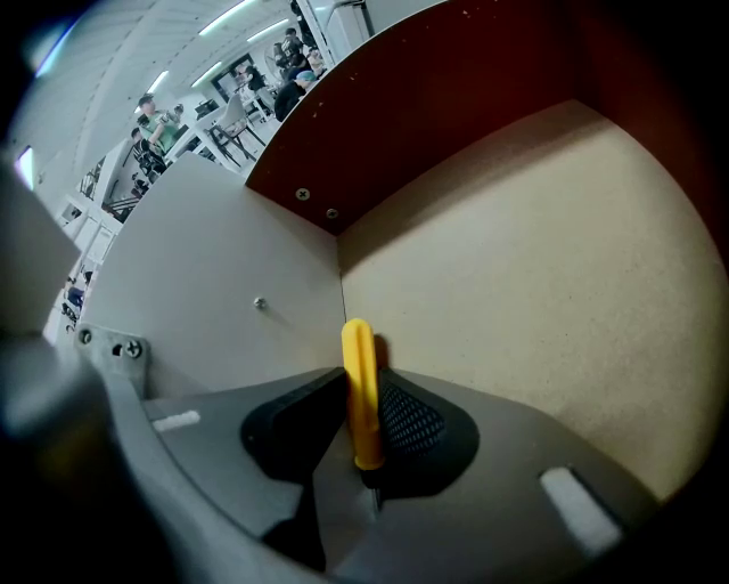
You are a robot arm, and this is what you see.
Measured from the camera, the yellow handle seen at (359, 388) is 10 cm away.
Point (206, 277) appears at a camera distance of 7 cm.
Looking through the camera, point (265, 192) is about 12 cm away.
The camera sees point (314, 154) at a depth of 10 cm.
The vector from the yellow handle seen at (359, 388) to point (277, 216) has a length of 14 cm.
